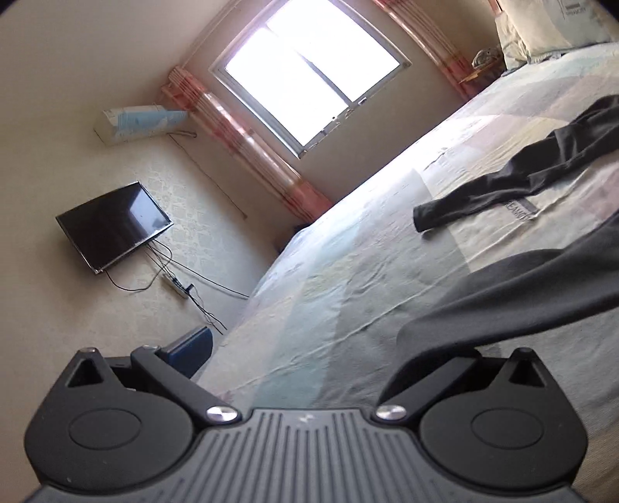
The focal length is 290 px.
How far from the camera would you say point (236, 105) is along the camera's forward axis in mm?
2471

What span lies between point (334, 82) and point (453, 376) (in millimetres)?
2780

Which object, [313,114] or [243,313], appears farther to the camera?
[313,114]

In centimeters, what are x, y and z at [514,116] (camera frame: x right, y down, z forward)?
(55.0, -38.2, 53.9)

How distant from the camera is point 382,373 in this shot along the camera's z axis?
30.1cm

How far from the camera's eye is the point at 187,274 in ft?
5.893

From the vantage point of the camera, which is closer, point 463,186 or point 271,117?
point 463,186

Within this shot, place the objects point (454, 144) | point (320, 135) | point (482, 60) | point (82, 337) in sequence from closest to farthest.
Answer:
1. point (454, 144)
2. point (82, 337)
3. point (482, 60)
4. point (320, 135)

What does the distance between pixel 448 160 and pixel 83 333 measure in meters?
1.659

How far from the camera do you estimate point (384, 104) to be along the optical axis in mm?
2154

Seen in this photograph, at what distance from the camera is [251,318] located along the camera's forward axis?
949 mm

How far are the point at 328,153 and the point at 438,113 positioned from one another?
3.490 feet

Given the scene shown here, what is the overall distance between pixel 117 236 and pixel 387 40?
2572 millimetres

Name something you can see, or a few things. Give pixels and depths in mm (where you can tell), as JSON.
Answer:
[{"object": "bed", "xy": [348, 271], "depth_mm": 636}, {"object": "window", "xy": [310, 74]}]

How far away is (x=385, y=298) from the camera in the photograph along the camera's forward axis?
1.400 ft

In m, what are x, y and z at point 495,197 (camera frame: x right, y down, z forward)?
(0.295, -0.100, 0.371)

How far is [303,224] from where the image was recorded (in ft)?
8.854

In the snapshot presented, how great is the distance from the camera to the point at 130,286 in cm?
143.3
